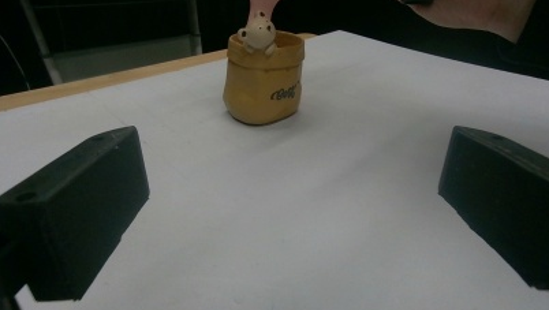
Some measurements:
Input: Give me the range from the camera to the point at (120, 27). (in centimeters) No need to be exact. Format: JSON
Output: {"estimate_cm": 156}
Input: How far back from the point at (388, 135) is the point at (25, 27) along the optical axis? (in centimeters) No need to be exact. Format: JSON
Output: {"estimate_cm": 96}
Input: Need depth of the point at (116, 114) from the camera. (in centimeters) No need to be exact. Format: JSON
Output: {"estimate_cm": 32}
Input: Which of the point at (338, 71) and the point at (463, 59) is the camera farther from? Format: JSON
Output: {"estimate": "point at (463, 59)"}
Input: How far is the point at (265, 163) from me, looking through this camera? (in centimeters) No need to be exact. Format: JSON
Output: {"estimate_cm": 26}
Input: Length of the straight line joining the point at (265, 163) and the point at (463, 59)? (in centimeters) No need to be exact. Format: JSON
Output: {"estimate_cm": 52}
